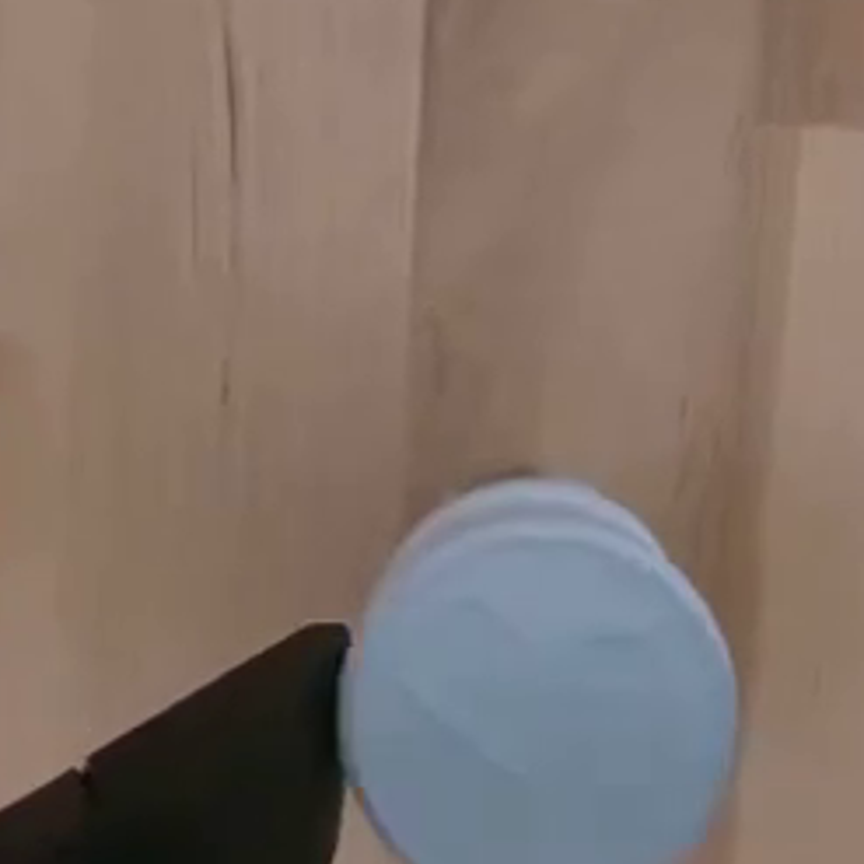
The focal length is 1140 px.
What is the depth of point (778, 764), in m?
0.159
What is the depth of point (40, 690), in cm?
15.7
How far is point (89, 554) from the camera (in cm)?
15.6
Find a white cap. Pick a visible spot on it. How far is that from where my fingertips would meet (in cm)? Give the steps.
Where the fingertips would meet: at (642, 666), depth: about 10.9 cm
White cap: at (533, 729), depth: about 9.0 cm
Forward = object depth - fingertip depth = 9.0 - 10.9 = -1.9 cm
Right of the fingertips: about -1.0 cm
Down from the fingertips: about 0.2 cm
Distance = sqrt(forward^2 + right^2 + down^2) = sqrt((-1.9)^2 + (-1.0)^2 + 0.2^2) = 2.2 cm
